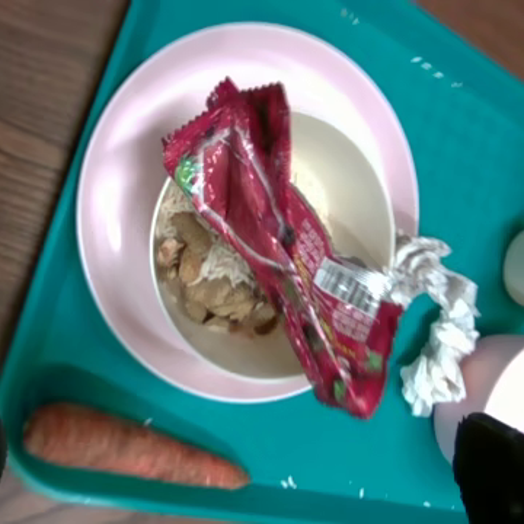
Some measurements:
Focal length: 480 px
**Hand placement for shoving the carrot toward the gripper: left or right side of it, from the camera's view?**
Left.

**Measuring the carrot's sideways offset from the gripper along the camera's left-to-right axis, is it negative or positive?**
Negative.

